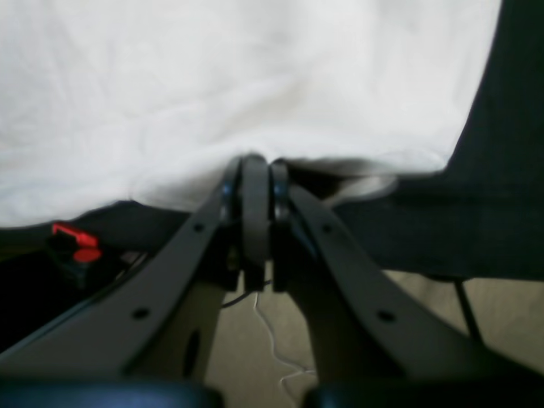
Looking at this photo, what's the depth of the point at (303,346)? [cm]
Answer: approximately 119.6 centimetres
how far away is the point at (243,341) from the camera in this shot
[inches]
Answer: approximately 51.2 inches
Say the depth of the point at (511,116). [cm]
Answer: approximately 16.5 centimetres
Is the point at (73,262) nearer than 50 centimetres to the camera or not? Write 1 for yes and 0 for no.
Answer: 1
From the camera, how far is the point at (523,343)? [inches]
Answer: approximately 35.0 inches
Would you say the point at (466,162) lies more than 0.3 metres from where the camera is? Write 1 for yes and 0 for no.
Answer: 0
